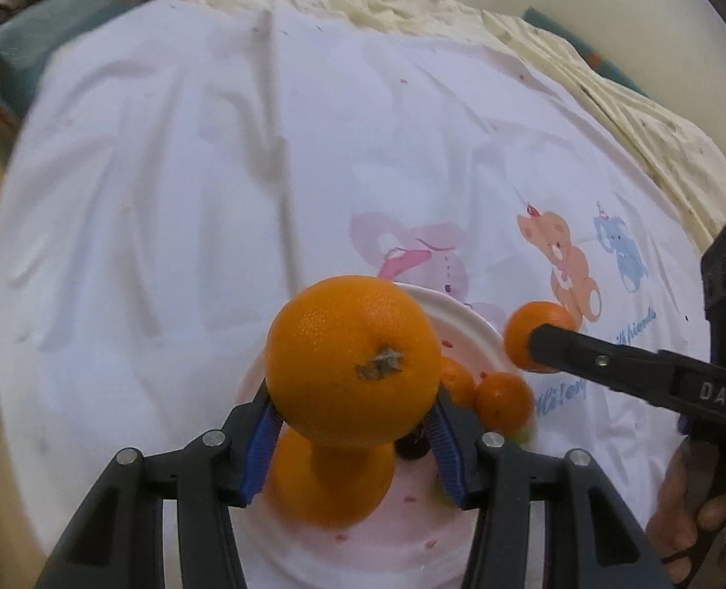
Find the distance between the white plate located at (x=472, y=320) and the camera. (Unit: centimetres) Just the number.
20.3
Calculate the distance from the white plate located at (x=472, y=320) to the spot at (x=453, y=351). (Unit: centimetres) Just the number.
2.5
What is the range offset of the spot at (x=444, y=108) behind the spot at (x=388, y=157)? (Unit: centimetres) Just the number.
5.5
Give me the range from the camera to the spot at (x=217, y=97). (Unit: centimetres) Just the number.
24.5
i need the depth for the spot at (x=311, y=337)
(Unit: centimetres) Just the number.
8.4
What is the depth value of the spot at (x=337, y=361)? (Unit: centimetres) Just the number.
8.0
Is it the case that the spot at (x=491, y=396) lies farther from the camera than the spot at (x=453, y=351)? (yes/no)
no
